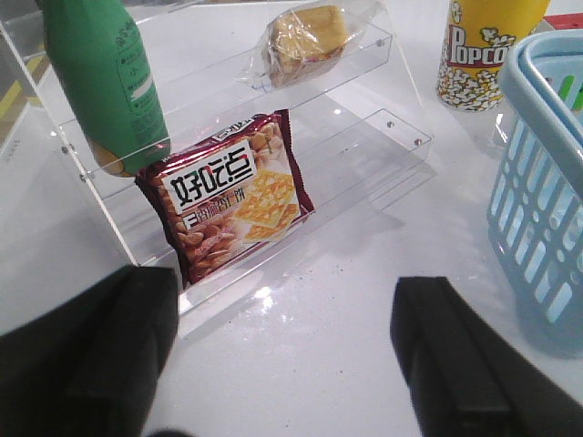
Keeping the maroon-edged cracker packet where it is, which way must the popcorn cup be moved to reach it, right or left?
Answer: left
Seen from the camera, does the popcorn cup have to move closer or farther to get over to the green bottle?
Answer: closer
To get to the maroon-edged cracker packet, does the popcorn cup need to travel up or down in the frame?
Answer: down
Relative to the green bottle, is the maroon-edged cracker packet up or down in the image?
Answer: down
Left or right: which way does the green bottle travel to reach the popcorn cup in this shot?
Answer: right
